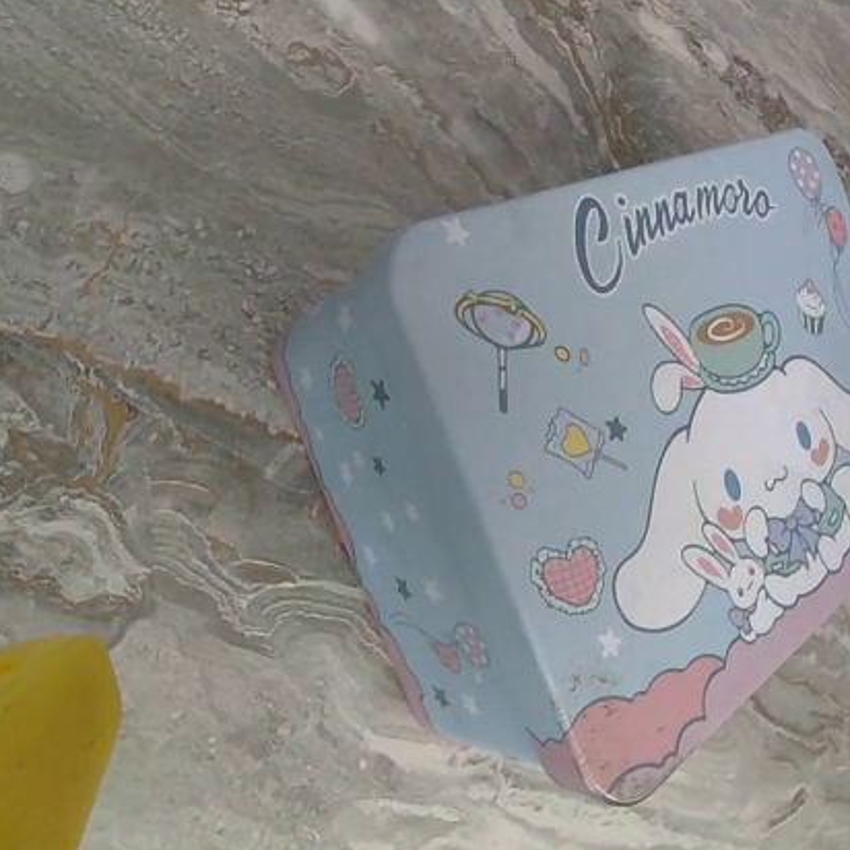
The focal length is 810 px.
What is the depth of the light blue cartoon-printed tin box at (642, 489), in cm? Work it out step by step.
Real span ≈ 12.7 cm
Edge pixels: (527, 199), (731, 710)
Apparent span = √((731 - 527)² + (710 - 199)²) = 550 px
Depth = focal length × real span / apparent span = 810 × 12.7 / 550 = 18.7 cm
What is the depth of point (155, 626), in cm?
19.0
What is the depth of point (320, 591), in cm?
21.5
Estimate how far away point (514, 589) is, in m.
0.16
